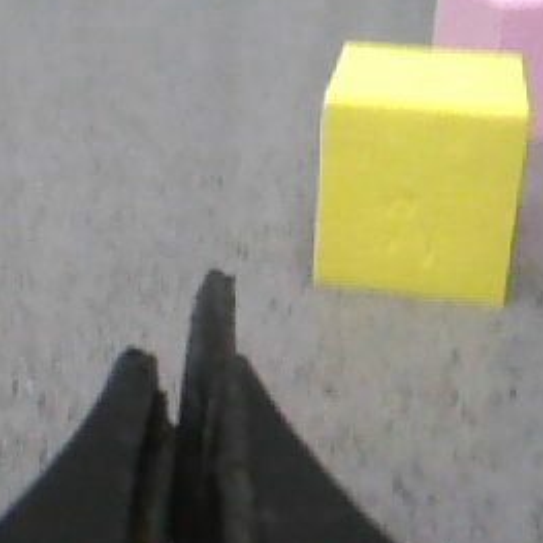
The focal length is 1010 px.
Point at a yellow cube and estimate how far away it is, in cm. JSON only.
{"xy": [424, 126], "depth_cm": 30.1}
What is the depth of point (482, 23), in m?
0.437
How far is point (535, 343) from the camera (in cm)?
29.8
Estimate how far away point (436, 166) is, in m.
0.304
